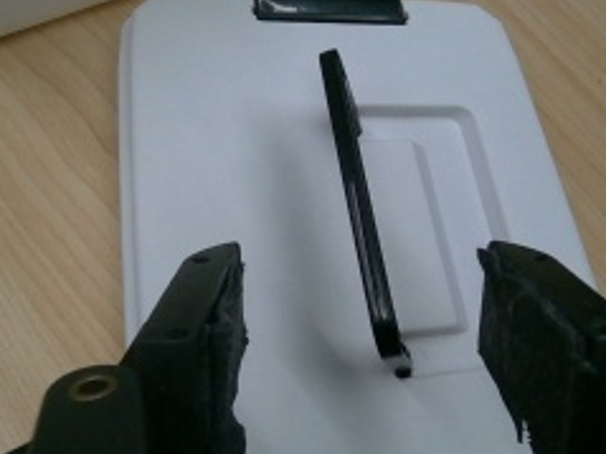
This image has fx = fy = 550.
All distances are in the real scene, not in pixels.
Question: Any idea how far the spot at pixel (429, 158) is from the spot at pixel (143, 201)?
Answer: 11.5 centimetres

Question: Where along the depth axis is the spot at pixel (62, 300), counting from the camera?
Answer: 19.9 centimetres

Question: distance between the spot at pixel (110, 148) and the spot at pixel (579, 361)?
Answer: 20.1 centimetres

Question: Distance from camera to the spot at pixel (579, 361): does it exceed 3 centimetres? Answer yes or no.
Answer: Yes

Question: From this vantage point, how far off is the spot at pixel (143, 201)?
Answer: 19.2 centimetres

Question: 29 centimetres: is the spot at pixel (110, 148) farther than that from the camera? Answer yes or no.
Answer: No

